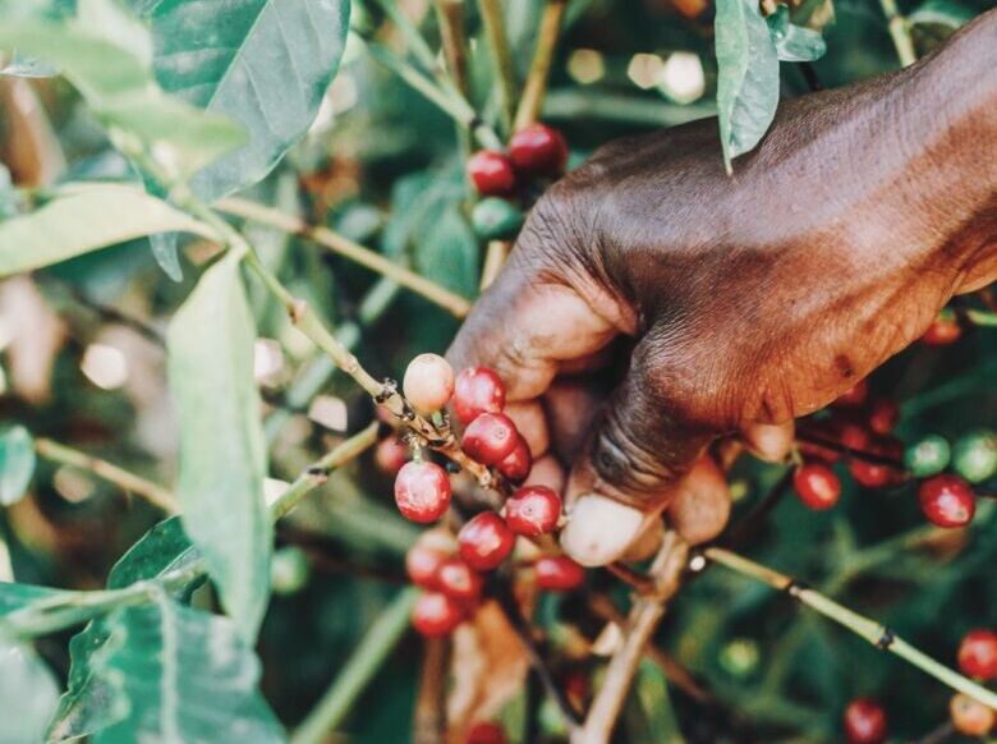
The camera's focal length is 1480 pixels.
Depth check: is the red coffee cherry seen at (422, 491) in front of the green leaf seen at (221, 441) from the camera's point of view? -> No.
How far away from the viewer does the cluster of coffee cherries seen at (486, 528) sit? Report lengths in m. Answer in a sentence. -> From the lens, the cluster of coffee cherries seen at (486, 528) is about 0.411 metres away.
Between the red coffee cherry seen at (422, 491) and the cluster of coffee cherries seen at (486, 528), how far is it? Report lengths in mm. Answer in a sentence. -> distance from the cluster of coffee cherries seen at (486, 528) to the red coffee cherry seen at (422, 491) is roughly 40 millimetres
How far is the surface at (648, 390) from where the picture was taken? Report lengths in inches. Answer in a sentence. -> In this image, the depth of the surface at (648, 390) is roughly 15.7 inches.
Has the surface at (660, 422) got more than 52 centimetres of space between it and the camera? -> No.
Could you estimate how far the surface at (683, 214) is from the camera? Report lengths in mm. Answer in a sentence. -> The surface at (683, 214) lies at roughly 380 millimetres from the camera.
